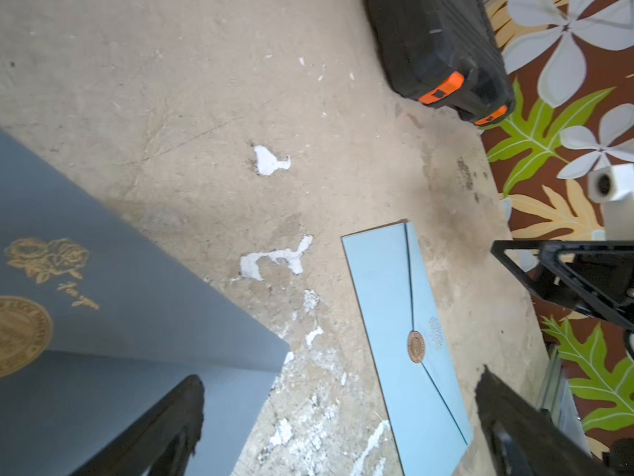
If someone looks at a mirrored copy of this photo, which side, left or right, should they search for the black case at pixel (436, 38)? left
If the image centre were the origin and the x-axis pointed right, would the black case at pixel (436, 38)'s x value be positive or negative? positive
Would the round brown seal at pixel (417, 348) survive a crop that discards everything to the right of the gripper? no
